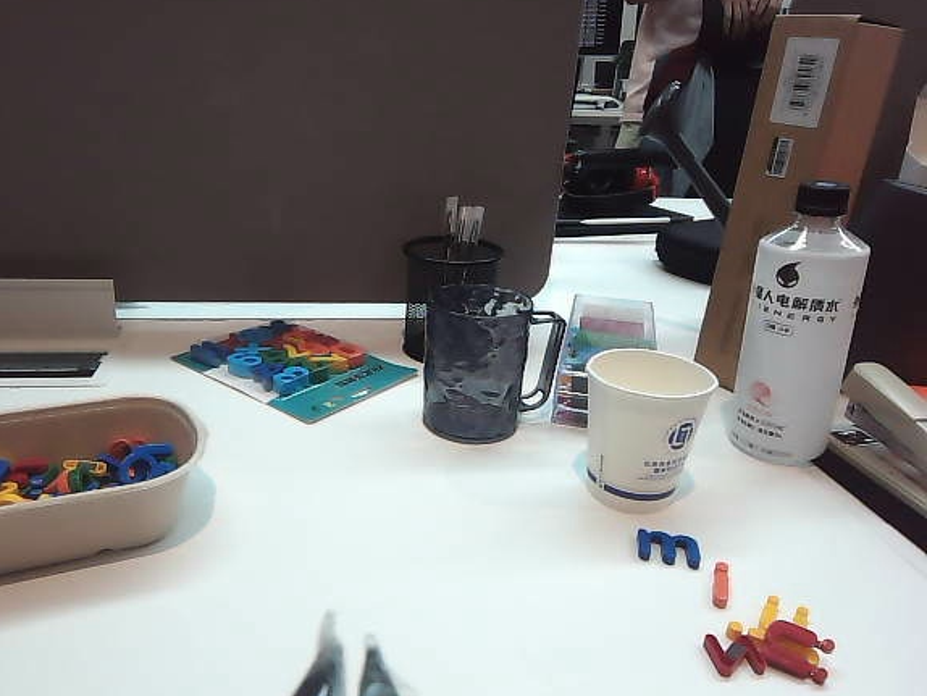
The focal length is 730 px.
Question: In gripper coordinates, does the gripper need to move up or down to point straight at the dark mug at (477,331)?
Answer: down

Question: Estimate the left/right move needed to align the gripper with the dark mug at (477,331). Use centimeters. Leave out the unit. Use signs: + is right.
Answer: 4.0

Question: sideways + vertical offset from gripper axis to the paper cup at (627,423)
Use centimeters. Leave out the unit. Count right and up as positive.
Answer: [12.4, -16.7]

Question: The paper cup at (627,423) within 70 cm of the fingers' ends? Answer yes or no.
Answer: yes

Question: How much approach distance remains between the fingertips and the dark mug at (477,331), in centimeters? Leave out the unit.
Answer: 37.3

